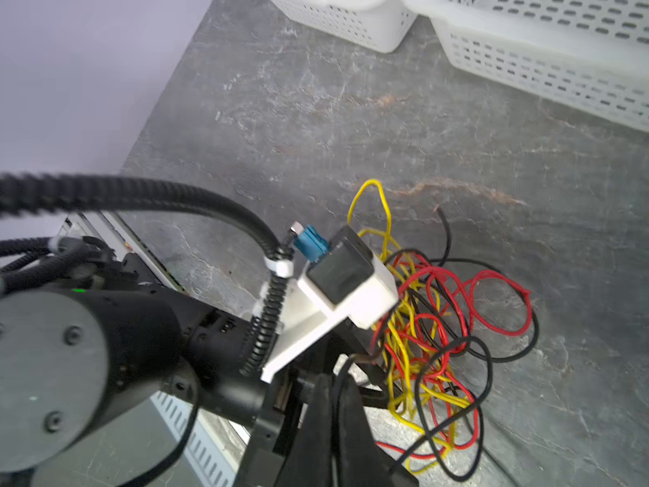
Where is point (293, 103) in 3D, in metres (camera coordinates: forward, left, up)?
(0.379, 0.043, 0.185)

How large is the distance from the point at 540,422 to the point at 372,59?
0.391 meters

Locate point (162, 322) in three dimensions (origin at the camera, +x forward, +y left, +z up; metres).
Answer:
(0.152, 0.087, -0.039)

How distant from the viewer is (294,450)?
61mm

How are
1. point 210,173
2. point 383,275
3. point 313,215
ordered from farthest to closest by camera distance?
point 210,173 > point 313,215 > point 383,275

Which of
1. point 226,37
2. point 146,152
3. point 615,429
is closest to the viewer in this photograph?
point 615,429

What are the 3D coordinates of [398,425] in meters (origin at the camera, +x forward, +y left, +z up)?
(0.262, -0.071, -0.161)

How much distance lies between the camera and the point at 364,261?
0.459ft

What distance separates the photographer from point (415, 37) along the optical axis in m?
0.318

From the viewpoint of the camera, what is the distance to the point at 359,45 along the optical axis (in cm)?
35.0

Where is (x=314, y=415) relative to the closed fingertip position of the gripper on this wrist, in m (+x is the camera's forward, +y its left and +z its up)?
(-0.024, 0.004, 0.006)

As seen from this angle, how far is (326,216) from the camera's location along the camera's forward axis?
32.9cm

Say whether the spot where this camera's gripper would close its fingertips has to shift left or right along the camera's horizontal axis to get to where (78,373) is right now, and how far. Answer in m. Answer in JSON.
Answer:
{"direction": "left", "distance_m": 0.095}

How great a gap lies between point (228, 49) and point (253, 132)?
0.171 metres

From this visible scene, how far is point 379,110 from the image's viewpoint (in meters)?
0.323

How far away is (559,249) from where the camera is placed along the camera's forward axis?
0.232 m

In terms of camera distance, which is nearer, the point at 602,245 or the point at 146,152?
the point at 602,245

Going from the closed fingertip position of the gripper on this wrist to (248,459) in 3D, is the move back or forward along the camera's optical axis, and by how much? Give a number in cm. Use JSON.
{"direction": "back", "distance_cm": 3.2}

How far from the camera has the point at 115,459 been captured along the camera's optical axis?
1.311 feet

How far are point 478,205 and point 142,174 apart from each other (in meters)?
0.533

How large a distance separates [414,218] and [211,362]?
0.725ft

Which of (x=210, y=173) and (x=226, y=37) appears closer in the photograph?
(x=210, y=173)

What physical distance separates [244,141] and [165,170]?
16.6 centimetres

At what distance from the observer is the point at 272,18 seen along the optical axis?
0.424 metres

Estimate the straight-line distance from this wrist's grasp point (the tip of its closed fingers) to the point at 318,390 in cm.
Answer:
1.6

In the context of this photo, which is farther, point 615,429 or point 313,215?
point 313,215

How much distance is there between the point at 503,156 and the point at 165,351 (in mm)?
313
